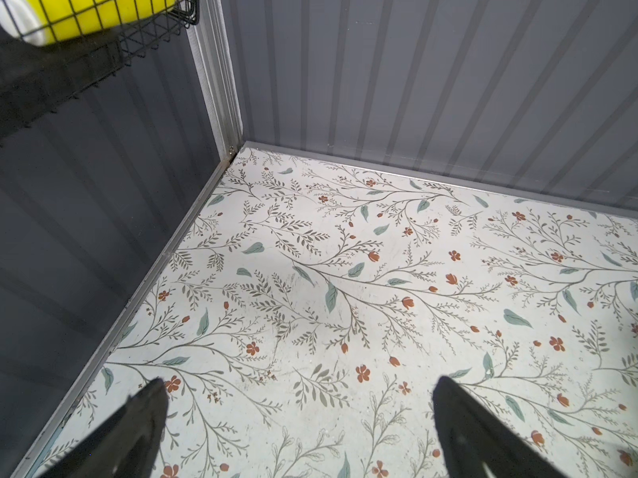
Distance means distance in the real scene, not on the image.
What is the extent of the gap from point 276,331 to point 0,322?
26.3cm

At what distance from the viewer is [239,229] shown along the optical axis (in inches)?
15.98

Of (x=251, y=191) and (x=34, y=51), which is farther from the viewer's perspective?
(x=251, y=191)

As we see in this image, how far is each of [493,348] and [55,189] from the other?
0.504 metres

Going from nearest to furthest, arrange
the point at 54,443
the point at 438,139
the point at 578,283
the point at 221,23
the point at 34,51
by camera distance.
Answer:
the point at 34,51, the point at 54,443, the point at 578,283, the point at 221,23, the point at 438,139

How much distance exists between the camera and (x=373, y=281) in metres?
0.371

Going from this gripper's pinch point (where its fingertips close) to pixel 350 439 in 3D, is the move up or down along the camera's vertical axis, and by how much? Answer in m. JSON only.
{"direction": "down", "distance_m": 0.134}

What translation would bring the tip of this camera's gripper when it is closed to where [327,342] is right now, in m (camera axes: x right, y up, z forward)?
(0.017, -0.064, 0.226)

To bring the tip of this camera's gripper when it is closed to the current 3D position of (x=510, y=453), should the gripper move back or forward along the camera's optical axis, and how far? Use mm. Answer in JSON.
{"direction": "back", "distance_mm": 28}

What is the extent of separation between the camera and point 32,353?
257 millimetres

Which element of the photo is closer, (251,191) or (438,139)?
(251,191)

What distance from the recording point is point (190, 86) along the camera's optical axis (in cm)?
42.5

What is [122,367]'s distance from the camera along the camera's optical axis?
28.6 centimetres

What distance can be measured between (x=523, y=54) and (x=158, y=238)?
1.893 ft

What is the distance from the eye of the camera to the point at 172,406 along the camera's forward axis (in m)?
0.269

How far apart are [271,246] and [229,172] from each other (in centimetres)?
17.7

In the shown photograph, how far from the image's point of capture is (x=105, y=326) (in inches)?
13.43

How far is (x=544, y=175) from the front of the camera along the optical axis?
1.624 ft

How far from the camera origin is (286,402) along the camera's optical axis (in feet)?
0.922

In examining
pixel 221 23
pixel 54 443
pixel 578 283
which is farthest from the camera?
pixel 221 23

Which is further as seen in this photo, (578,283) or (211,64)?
(211,64)

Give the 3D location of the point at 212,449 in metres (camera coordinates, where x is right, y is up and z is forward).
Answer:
(-0.104, -0.191, 0.253)

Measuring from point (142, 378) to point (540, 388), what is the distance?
1.421ft

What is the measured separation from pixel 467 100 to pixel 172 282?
50.3 cm

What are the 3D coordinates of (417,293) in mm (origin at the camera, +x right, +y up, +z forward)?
(128, -68, 365)

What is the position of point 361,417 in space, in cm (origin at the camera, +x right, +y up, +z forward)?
(4.2, -17.1, 27.9)

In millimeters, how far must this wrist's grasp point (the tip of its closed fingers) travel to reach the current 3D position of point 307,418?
217
